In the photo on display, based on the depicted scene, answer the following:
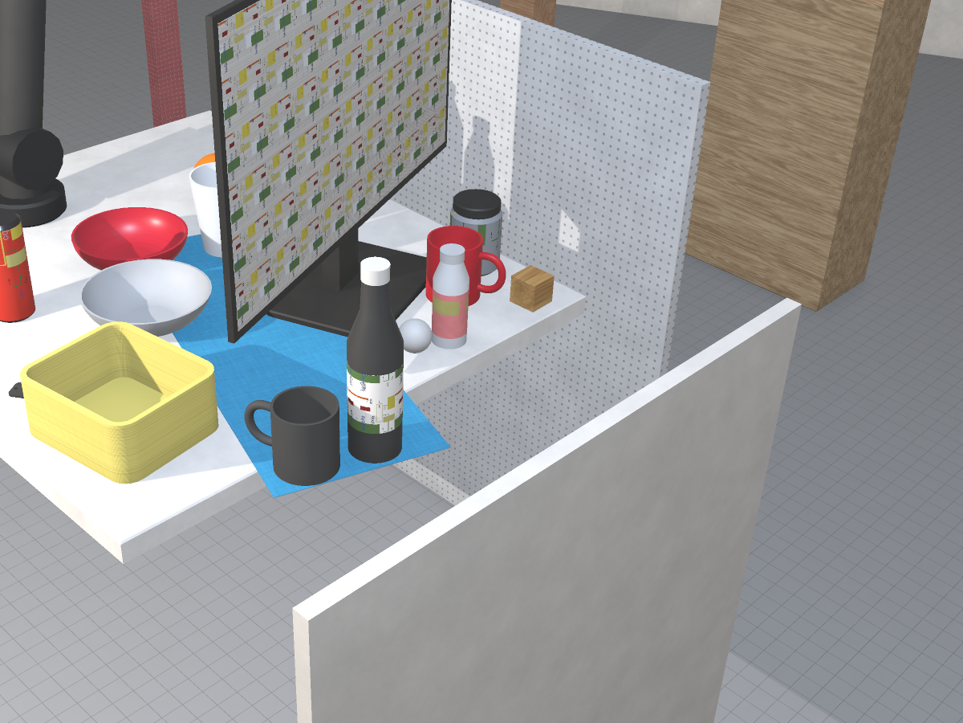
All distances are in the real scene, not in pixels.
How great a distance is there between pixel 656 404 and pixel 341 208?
1.656 feet

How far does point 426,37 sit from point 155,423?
67.9cm

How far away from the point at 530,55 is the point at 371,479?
96.1cm

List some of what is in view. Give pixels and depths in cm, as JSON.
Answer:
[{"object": "monitor", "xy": [320, 147], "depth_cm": 152.7}, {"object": "ball", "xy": [416, 335], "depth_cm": 158.2}]

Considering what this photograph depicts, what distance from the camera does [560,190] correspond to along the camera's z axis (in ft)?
6.482

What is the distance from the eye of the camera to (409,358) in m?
1.599

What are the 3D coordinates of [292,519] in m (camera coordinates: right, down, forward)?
(-0.351, 0.293, 2.426)

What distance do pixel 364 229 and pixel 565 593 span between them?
2.324 ft

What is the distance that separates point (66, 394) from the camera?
147.2 cm

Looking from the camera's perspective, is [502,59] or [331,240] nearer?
[331,240]

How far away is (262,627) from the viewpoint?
2.192 metres

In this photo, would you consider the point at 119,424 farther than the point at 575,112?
No

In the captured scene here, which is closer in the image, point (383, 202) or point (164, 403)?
point (164, 403)

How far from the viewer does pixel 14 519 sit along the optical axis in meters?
2.390

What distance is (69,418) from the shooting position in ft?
4.498

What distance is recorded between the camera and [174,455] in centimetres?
141.2

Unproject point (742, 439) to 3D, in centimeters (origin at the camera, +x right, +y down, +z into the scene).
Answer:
(31.1, 9.3, 155.6)

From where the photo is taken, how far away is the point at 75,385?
4.856 ft
